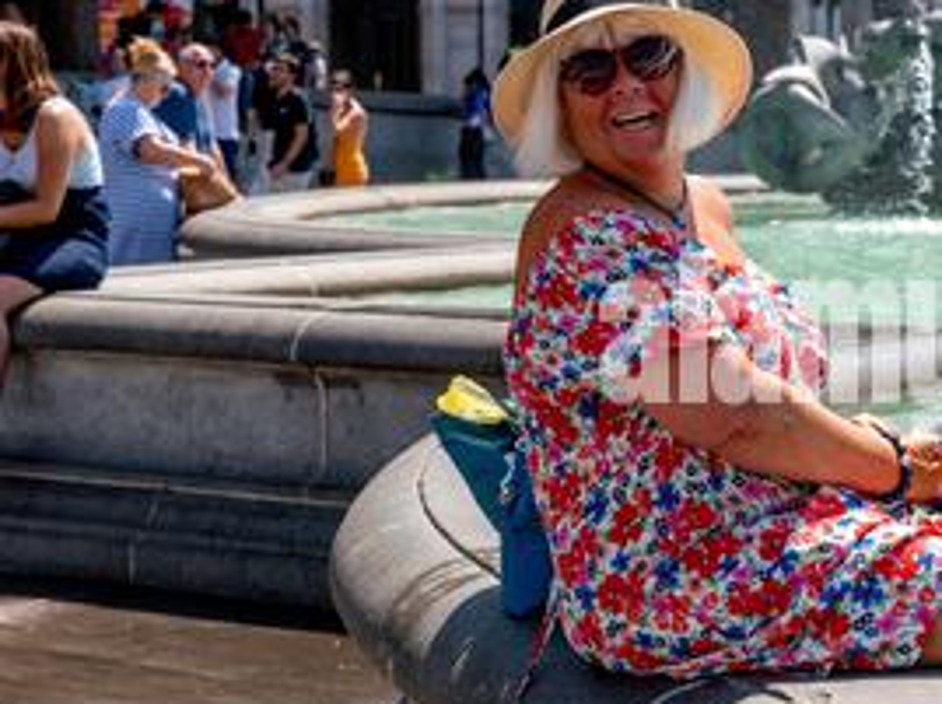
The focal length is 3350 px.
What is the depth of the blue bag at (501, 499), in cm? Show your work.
Edge pixels: (453, 376), (544, 611)
Real size ≈ 38.9 cm
Size in pixels = √((544 − 453)² + (611 − 376)²) = 252 px
Distance = focal length × real size ÷ size in pixels = 3350 × 38.9 ÷ 252 = 517.1 cm
